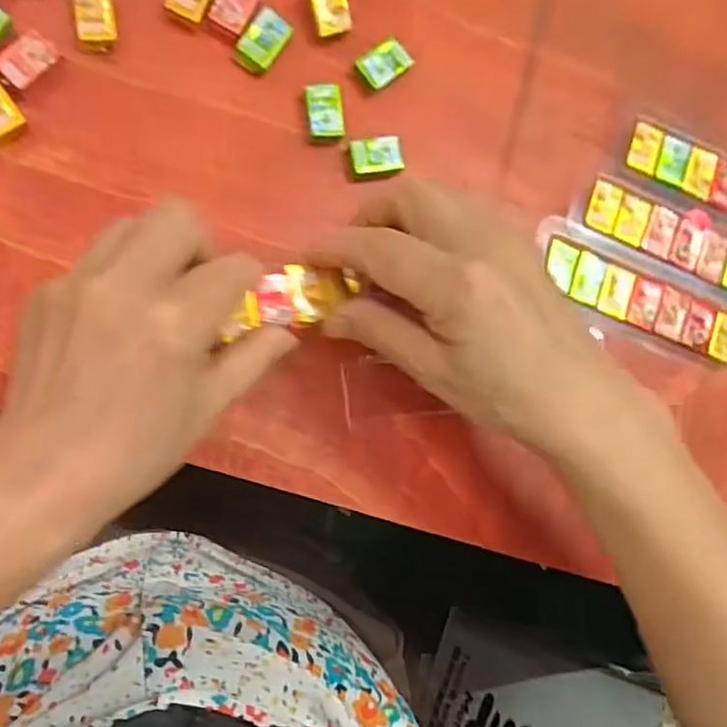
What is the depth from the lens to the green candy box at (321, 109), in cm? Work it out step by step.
Opposite edges: (323, 83), (323, 141)
Real span across the view ≈ 2.8 cm
Span in the image = 141 - 83 = 58 px
Focal length ≈ 650 px
Distance = focal length · real span / span in the image = 650 · 2.8 / 58 = 31.4 cm
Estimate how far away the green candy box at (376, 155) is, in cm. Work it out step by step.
Opposite edges: (349, 161), (402, 153)
Real span across the view ≈ 2.7 cm
Span in the image = √((402 - 349)² + (161 - 153)²) = 54 px
Distance = focal length · real span / span in the image = 650 · 2.7 / 54 = 32.5 cm
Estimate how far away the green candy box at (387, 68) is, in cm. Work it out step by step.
Opposite edges: (361, 81), (405, 48)
Real span across the view ≈ 2.7 cm
Span in the image = √((405 - 361)² + (81 - 48)²) = 55 px
Distance = focal length · real span / span in the image = 650 · 2.7 / 55 = 31.9 cm
